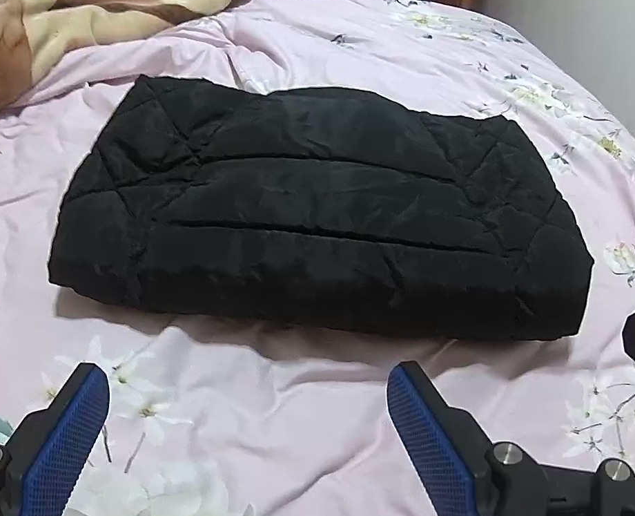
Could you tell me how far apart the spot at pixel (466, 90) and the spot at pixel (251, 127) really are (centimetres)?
About 54.9 centimetres
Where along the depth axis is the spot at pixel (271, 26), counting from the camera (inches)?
About 33.2 inches
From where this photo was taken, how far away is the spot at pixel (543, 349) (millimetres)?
About 374 millimetres
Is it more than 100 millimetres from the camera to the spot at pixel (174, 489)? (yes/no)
Yes
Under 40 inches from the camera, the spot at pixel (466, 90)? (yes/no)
Yes
